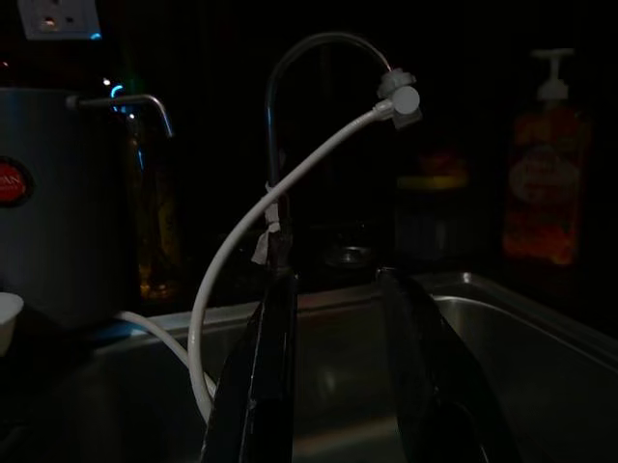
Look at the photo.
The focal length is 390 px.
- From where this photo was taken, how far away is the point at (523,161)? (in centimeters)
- About 52.9 cm
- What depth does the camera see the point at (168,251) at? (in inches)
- About 19.4 in
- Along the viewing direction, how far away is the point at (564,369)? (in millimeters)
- About 400 mm
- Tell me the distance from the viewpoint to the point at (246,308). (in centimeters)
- About 49.5 cm
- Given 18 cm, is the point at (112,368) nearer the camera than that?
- No
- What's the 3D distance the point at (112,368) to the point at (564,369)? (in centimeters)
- About 48.8 cm
